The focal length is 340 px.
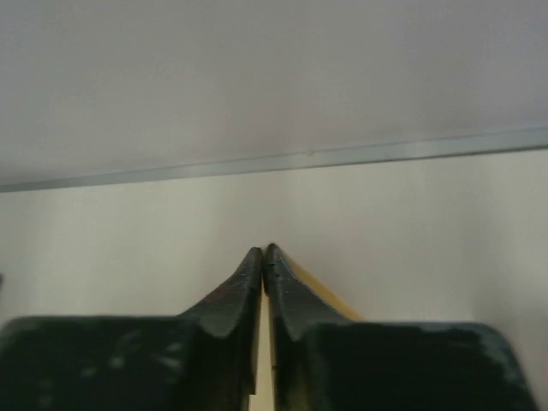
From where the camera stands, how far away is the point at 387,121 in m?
0.358

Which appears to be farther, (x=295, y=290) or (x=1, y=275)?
(x=1, y=275)

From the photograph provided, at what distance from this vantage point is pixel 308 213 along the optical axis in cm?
42.7

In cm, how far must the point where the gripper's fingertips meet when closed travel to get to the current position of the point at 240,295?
5.9

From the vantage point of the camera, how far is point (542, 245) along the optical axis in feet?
1.173

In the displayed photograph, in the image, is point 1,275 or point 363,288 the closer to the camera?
point 363,288

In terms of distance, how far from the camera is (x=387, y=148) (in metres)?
0.415

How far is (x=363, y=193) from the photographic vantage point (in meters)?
0.417

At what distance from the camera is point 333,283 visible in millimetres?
398

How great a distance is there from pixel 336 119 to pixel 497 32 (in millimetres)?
155

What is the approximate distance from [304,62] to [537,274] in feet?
1.072

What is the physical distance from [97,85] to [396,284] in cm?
37.0

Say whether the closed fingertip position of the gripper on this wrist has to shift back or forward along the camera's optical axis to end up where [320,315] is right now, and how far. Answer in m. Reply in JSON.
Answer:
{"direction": "back", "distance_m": 0.072}

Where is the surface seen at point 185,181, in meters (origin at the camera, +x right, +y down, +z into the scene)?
(-0.127, -0.038, 0.481)

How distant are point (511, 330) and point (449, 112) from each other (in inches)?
9.26

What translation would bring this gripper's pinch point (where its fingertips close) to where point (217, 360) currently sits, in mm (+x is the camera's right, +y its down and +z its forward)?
(-3, -2, -110)

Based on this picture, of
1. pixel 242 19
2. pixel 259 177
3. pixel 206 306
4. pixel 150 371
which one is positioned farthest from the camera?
pixel 259 177

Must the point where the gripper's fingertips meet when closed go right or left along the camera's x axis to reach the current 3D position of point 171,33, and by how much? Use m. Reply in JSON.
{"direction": "left", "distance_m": 0.071}

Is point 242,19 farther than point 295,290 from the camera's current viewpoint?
Yes

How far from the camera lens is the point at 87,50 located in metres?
0.261

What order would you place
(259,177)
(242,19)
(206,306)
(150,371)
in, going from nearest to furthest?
(150,371), (206,306), (242,19), (259,177)

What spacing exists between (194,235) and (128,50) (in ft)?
0.830

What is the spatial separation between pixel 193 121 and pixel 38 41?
0.146 m

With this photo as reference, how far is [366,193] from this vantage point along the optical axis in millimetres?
416

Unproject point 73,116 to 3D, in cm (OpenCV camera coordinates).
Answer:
(-21.4, -9.8, 35.4)

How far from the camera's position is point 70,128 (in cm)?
37.6

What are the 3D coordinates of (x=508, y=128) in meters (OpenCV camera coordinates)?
(0.260, -0.089, 0.368)
